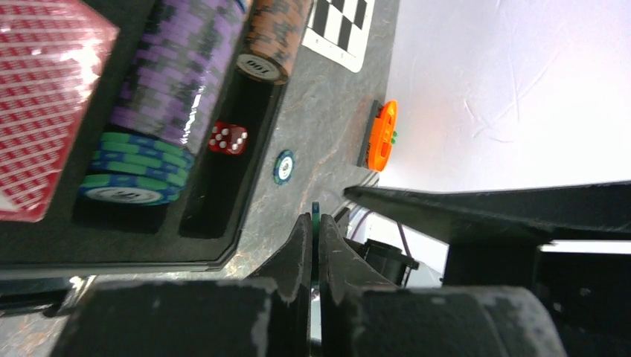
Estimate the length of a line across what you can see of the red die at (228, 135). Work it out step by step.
Physical span ≈ 1.8 cm
Endpoints: (225, 153), (231, 124)
Span in the image = √((231 - 225)² + (153 - 124)²) = 30 px
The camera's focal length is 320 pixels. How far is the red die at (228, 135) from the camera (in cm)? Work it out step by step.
Distance from the camera = focal length · physical span / span in the image = 320 · 1.8 / 30 = 19.2 cm
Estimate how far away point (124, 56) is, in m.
0.114
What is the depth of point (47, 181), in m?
0.094
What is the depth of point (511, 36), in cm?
54.6
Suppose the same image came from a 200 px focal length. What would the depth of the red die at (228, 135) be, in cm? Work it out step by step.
Distance from the camera = focal length · physical span / span in the image = 200 · 1.8 / 30 = 12.0 cm
